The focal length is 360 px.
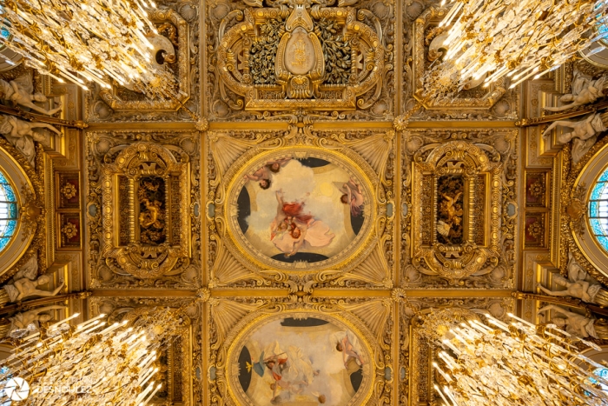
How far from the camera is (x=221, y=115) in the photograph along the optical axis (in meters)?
9.26

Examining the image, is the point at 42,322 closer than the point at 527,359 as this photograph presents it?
No

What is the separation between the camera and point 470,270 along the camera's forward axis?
921cm

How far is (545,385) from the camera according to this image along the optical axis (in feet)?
16.2

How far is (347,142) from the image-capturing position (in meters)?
9.23

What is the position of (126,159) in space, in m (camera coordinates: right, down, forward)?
(-4.43, -1.08, 9.07)

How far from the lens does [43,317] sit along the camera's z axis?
864 cm

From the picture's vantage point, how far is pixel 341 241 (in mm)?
9461

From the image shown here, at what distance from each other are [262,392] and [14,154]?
8.39m

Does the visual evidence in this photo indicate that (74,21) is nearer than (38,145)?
Yes

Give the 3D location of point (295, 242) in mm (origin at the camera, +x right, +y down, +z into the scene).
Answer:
(-214, 1015, 9445)

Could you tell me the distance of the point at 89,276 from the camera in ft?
31.0

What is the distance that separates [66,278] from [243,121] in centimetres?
600

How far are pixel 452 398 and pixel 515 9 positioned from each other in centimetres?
624

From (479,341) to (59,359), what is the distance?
6586 millimetres

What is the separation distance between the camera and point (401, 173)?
924cm

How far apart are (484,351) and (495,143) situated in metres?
5.37

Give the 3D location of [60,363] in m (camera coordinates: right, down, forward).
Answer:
(-3.56, 2.35, 5.32)

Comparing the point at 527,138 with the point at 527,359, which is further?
the point at 527,138

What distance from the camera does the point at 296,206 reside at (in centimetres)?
931

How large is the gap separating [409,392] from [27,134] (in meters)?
11.4
